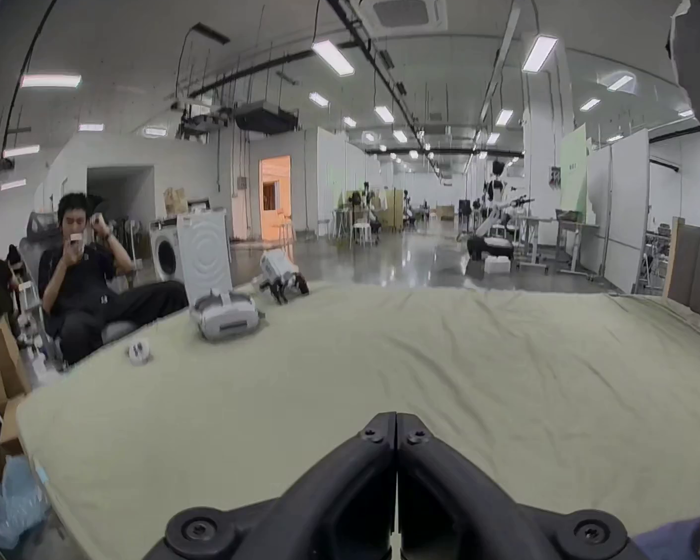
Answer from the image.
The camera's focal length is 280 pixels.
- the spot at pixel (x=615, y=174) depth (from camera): 208.6 centimetres
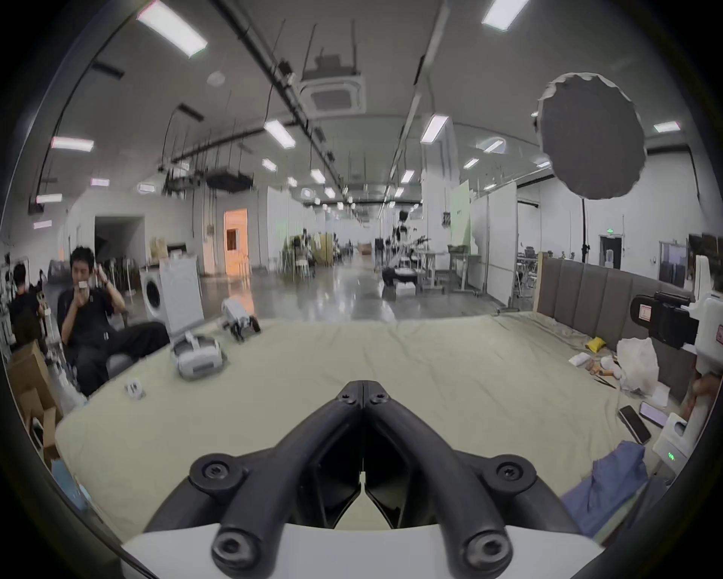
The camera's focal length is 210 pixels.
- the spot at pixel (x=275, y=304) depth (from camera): 323.9 centimetres
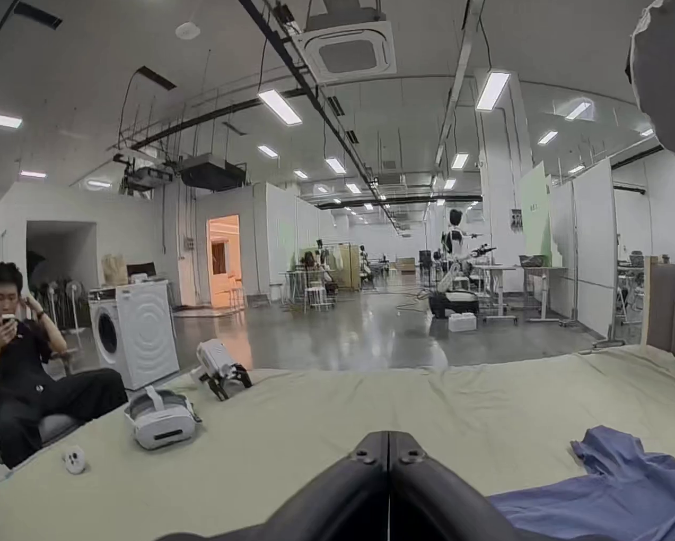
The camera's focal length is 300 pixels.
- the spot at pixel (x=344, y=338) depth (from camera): 353.0 centimetres
